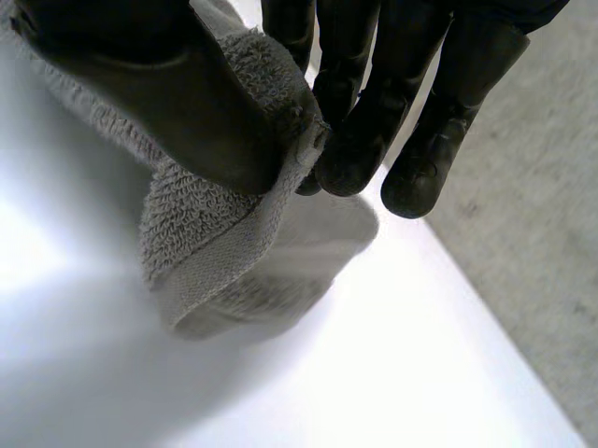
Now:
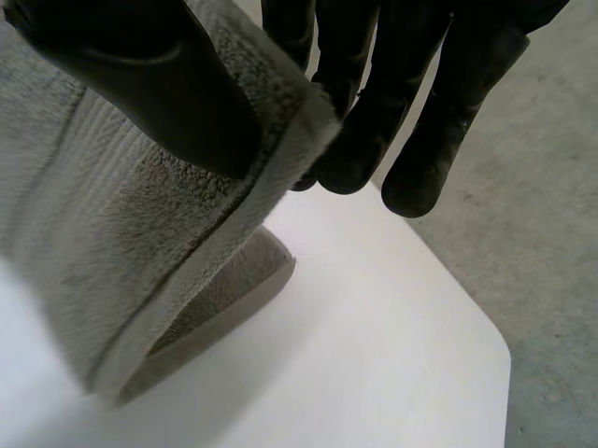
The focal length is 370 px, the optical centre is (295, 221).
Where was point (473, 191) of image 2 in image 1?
[587, 304]
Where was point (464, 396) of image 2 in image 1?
out of view
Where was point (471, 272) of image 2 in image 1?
[577, 397]
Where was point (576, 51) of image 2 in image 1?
out of view
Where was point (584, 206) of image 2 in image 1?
out of view
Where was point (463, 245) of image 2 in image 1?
[569, 364]
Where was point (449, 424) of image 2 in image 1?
out of view
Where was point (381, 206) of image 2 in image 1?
[473, 302]
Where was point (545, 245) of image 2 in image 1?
out of view
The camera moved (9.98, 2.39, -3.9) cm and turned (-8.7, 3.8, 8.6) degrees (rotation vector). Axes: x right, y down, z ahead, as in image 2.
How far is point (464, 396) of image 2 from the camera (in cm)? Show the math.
Same point in image 1: out of view, so can't triangulate
Depth by eye ≈ 44.5 cm
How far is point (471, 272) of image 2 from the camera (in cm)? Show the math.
Same point in image 1: (577, 397)
Lens distortion: small
Without the rotation = (577, 397) rotated by (8.7, -3.8, -8.6) degrees = (545, 289)
Parallax in x = 545 - 471 = 74 px
Pixels from centre = 545 - 295 = 250 px
Depth = (focal length * move right - pixels from centre * move ahead) / parallax = (370 * 9.98 - 250 * (-3.9)) / 74 = (3692.6 - (-975)) / 74 = 4667.6 / 74 = 63.1 cm
